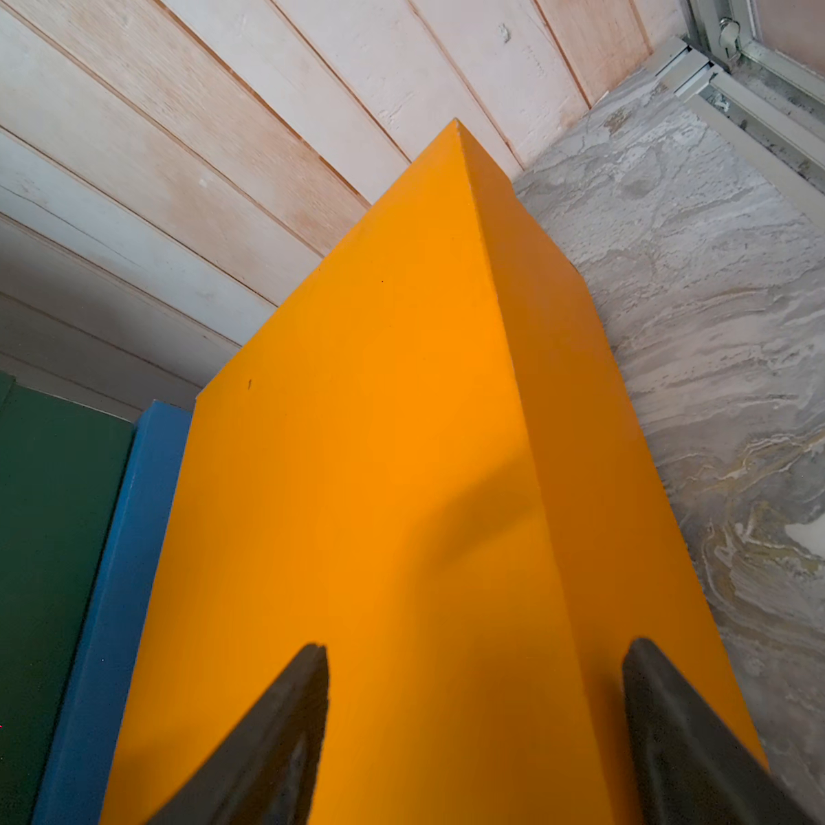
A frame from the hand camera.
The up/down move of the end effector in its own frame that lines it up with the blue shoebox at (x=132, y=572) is 142 mm down.
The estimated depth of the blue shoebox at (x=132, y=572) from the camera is 309 mm.
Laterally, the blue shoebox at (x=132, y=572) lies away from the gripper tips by 235 mm left.
